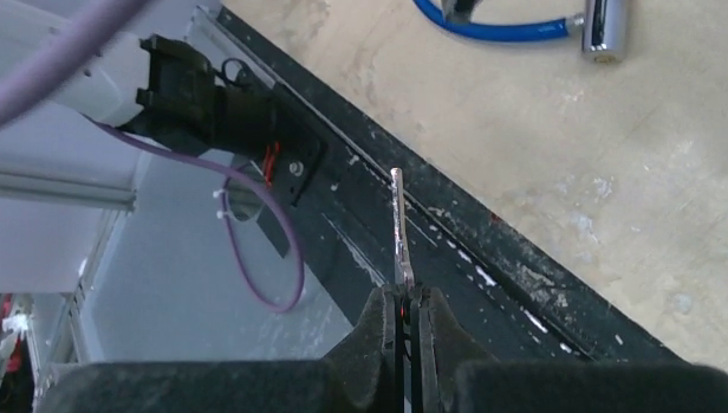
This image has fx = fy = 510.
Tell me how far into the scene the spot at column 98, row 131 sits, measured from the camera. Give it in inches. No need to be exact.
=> approx. 30in
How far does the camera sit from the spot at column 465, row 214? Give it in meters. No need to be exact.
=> approx. 0.36m
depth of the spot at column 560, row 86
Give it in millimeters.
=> approx. 316mm
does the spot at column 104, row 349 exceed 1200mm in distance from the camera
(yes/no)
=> no
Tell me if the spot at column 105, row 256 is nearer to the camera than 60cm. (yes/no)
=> no
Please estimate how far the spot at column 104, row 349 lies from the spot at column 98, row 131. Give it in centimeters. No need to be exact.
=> approx. 32cm
